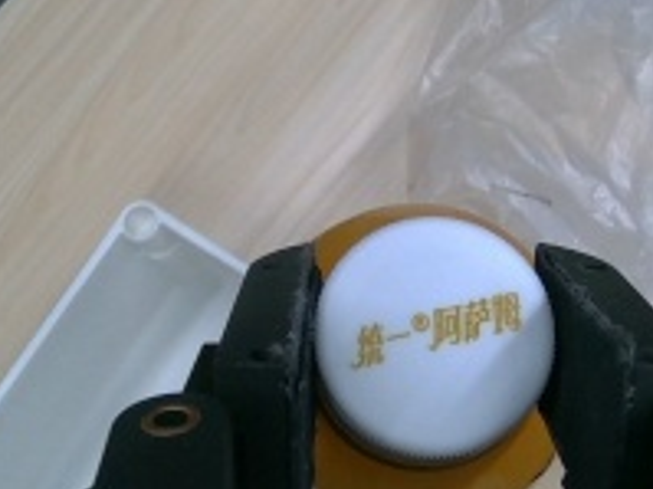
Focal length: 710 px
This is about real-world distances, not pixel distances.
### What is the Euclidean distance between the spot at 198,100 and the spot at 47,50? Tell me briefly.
I get 10.5 cm.

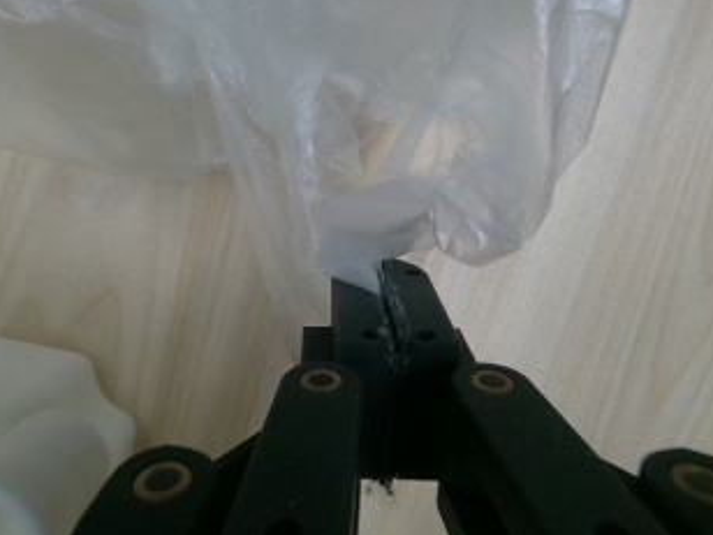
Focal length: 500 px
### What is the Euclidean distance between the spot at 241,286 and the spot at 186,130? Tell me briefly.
I get 4.6 cm.

